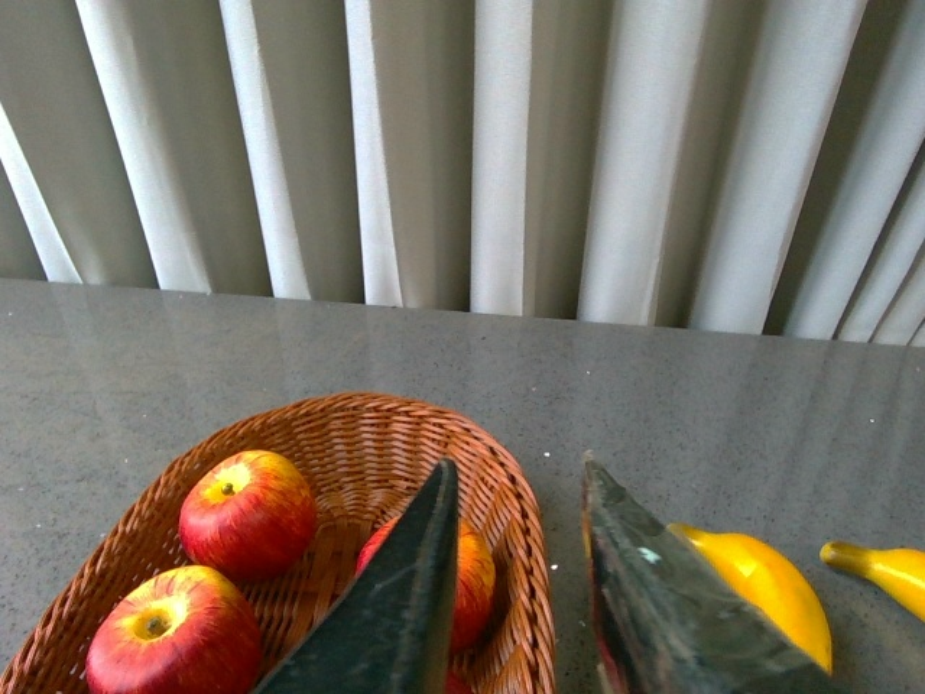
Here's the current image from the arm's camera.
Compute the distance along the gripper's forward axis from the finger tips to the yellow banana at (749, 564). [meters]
Something like 0.159 m.
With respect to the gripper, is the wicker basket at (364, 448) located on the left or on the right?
Going by the photo, left.
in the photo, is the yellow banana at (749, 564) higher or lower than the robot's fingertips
The yellow banana at (749, 564) is lower in the photo.
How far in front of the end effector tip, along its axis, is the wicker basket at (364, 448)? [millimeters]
Approx. 253 mm.
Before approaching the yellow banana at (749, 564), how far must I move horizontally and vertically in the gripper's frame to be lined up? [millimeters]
The alignment correction needed for the yellow banana at (749, 564) in the gripper's frame is 166 mm to the right and 214 mm down.
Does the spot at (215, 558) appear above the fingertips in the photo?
No.
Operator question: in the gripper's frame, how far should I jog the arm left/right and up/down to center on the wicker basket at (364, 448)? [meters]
It's 0.079 m to the left and 0.200 m down in the gripper's frame.
